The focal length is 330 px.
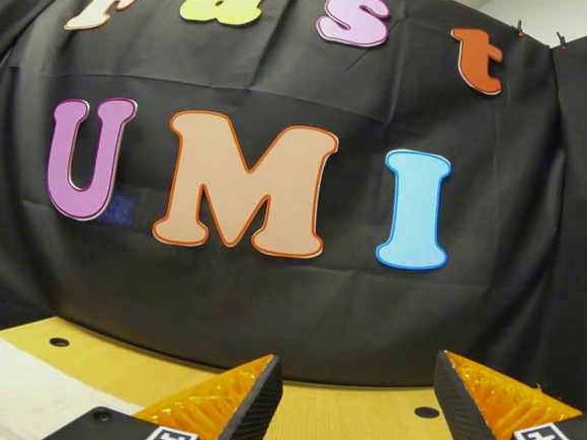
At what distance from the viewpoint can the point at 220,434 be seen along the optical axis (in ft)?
0.266

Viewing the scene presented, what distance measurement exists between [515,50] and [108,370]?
57.22 inches

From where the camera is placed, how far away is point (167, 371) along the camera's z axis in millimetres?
606

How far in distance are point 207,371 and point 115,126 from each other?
2.100 feet

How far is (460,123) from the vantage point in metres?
0.680

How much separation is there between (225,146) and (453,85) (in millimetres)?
575

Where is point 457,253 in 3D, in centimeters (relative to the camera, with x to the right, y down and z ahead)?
(37.1, 8.8, 66.5)

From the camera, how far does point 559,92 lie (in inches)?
28.11

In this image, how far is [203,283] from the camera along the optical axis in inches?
25.43

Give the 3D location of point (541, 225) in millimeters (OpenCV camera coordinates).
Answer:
(678, 17, 702)

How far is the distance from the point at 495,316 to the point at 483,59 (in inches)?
31.71

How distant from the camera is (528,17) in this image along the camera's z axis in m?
0.957

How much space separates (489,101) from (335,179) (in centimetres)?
50.8

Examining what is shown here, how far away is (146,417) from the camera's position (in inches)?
3.33

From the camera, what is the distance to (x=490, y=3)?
126.0 cm

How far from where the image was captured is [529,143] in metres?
0.690

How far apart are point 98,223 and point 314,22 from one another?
71.1 centimetres

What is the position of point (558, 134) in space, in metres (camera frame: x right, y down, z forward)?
(0.794, -0.310, 0.716)
